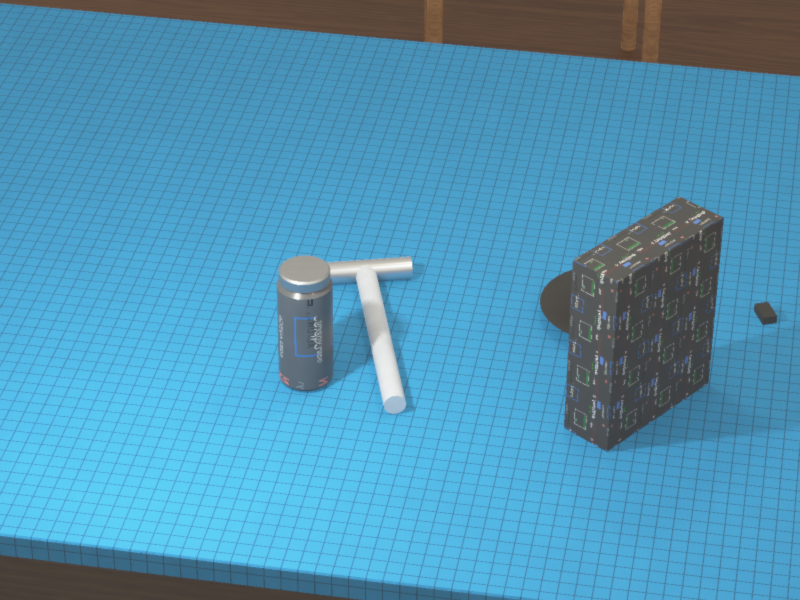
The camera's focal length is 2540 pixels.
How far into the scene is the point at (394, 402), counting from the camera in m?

2.80 m.

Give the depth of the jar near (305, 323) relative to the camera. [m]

2.78 m.

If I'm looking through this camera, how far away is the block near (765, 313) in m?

2.96 m.

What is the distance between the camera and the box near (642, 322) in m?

2.70 m.

